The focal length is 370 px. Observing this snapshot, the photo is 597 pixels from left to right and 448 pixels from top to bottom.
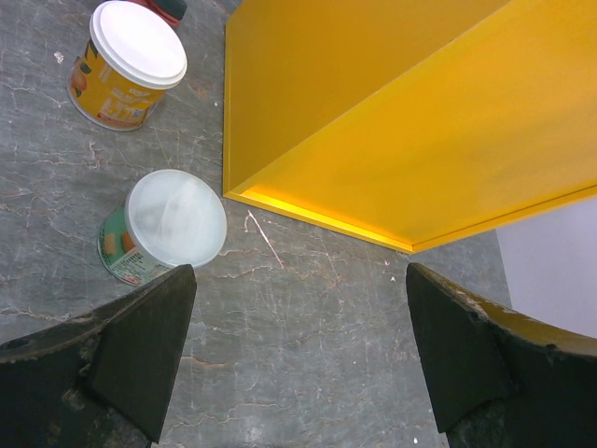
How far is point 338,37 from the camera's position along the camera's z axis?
0.907 feet

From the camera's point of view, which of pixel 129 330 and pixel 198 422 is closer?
pixel 129 330

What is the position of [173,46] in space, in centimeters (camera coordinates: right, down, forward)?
(-9.8, -13.4, 27.2)

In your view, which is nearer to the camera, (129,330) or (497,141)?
(129,330)

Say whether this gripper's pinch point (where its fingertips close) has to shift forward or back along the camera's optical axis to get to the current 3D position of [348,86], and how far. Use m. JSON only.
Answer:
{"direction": "forward", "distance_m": 0.108}

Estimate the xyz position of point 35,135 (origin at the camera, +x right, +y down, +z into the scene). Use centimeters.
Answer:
(-19.0, -6.2, 25.4)

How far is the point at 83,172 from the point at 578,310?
3.155 ft

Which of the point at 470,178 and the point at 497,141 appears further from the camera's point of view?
the point at 470,178

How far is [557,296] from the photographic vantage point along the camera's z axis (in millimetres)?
835

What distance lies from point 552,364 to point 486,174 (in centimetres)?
34.5

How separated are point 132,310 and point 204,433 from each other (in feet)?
0.720

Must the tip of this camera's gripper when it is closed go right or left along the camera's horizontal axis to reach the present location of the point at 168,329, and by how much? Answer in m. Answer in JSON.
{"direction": "left", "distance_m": 0.042}

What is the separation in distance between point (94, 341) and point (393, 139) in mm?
267

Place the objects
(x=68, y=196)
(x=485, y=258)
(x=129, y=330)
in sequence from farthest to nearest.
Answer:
1. (x=485, y=258)
2. (x=68, y=196)
3. (x=129, y=330)

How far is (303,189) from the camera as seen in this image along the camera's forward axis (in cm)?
36.9

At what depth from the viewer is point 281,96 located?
12.50 inches

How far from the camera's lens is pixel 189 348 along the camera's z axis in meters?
0.282

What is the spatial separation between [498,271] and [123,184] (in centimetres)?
86.6

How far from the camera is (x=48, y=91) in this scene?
270mm

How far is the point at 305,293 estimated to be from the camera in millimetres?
391

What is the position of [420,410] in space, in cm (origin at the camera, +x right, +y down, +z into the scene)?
(15.0, 24.1, 46.6)

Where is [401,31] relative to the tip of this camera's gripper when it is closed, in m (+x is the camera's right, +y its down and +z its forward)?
(0.065, -0.142, 0.082)

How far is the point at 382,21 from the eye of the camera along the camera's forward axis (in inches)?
9.64

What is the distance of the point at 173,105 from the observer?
0.349 metres

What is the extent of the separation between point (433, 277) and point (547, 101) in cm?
22.5

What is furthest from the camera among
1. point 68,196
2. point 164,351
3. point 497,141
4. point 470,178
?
point 470,178

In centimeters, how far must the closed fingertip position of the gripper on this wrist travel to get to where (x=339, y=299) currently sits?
28.9
